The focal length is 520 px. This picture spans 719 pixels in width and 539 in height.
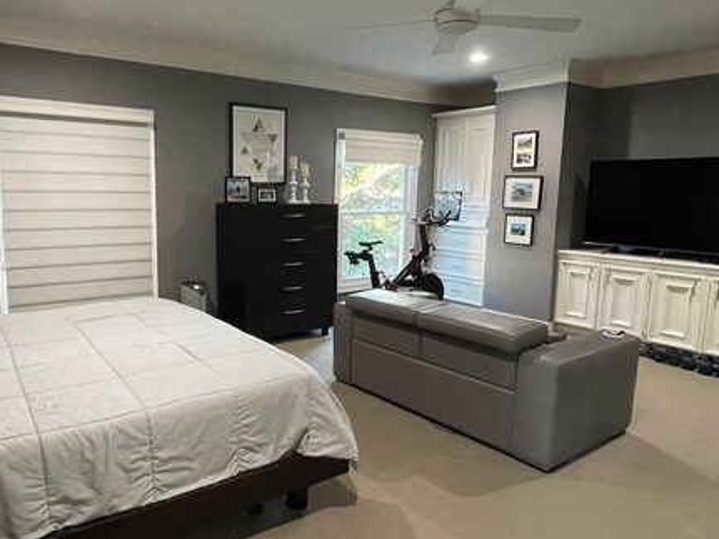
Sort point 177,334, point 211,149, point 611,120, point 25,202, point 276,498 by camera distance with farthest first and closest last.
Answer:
point 611,120
point 211,149
point 25,202
point 177,334
point 276,498

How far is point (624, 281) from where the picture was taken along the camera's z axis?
17.2 ft

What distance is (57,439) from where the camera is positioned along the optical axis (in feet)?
5.31

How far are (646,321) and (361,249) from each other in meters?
2.92

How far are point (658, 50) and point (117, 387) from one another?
512cm

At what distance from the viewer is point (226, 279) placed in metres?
4.80

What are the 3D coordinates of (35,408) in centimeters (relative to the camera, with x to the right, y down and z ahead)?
(-116, 50, 175)

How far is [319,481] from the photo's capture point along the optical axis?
2349 mm

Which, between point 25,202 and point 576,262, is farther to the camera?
point 576,262

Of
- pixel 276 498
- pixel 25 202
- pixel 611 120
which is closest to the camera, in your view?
pixel 276 498

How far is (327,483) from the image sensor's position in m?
2.64

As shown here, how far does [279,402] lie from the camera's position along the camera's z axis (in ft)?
7.07

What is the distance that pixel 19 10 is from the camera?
3.38 meters

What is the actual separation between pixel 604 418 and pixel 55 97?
14.5 ft

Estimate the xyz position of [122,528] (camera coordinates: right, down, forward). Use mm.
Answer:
(-840, 917, 1767)

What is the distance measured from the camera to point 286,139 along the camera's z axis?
526 cm

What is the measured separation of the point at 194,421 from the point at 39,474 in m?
0.53

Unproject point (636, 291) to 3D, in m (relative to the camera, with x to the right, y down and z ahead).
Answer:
(2.49, 0.20, 5.16)

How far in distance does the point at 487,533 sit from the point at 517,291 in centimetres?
386

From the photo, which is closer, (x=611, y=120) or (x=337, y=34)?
(x=337, y=34)

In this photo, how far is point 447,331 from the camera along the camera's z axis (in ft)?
10.2

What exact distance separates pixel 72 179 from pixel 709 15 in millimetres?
4812
